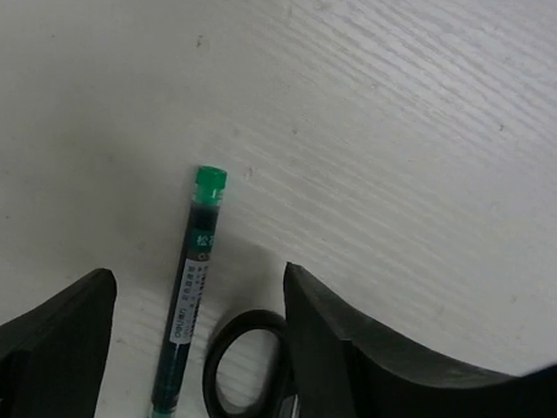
> If you convert top-origin pixel y to y-up coordinates using y' = height - y, which has the larger y', the black scissor handle near (250,390) or the green pen near (186,310)?
The green pen.
> Which is nearer to bumping into the top border of the picture: the green pen near (186,310) or the black scissor handle near (250,390)?
The green pen.
